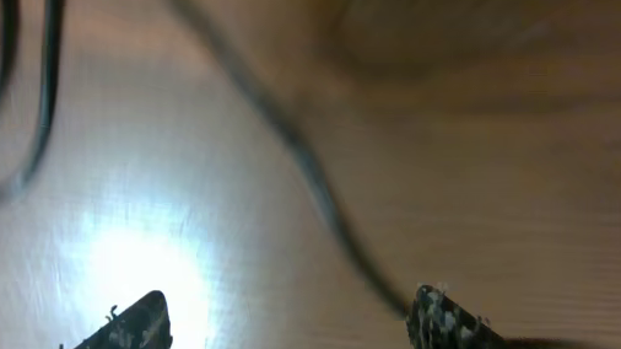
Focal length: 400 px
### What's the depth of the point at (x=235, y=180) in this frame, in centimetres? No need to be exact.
Around 17 centimetres.

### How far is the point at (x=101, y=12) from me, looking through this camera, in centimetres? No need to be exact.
Around 15 centimetres.

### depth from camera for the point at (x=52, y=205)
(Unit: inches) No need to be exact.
Around 6 inches.

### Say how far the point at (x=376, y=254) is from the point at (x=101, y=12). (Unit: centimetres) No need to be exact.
Around 16 centimetres.

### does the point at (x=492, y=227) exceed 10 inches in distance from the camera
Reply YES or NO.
NO.

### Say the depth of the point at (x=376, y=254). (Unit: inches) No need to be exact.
Around 7 inches.

